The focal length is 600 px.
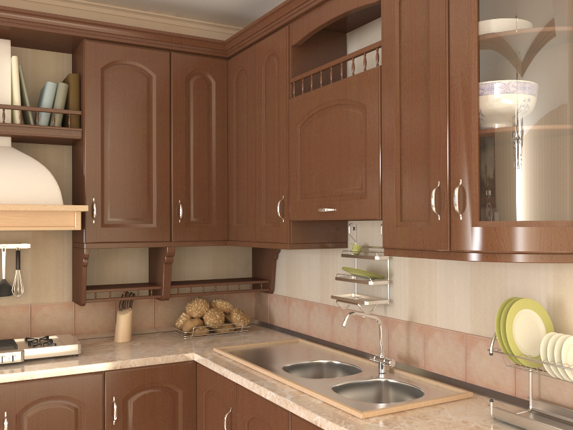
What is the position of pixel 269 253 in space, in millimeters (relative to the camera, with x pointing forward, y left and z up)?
(3246, 90, -209)

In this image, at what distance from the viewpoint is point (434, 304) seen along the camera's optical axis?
86.6 inches

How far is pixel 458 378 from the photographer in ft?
6.84

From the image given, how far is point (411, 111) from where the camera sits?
1.88 meters

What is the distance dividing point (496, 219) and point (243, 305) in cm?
200

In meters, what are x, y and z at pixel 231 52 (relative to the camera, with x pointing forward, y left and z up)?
(2.99, 0.27, 0.81)

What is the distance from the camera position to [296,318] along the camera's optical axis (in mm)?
3029

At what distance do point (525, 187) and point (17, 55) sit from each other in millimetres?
2366

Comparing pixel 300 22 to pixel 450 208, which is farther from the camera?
pixel 300 22

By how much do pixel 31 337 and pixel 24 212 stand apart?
2.34 feet

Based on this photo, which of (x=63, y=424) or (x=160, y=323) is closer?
(x=63, y=424)

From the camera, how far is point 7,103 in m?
2.64

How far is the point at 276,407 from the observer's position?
199cm

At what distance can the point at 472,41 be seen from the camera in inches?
65.7

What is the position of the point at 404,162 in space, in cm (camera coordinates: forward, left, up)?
(191, -37, 17)

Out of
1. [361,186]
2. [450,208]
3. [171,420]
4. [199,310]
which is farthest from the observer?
[199,310]

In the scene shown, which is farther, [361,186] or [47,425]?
[47,425]

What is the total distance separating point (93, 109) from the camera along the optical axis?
2709mm

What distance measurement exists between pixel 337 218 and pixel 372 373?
23.3 inches

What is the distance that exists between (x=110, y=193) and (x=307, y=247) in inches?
37.2

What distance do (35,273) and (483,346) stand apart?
204 cm

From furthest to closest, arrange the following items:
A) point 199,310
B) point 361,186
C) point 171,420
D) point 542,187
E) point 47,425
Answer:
1. point 199,310
2. point 171,420
3. point 47,425
4. point 361,186
5. point 542,187

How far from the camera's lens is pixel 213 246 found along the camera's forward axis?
3.32 metres
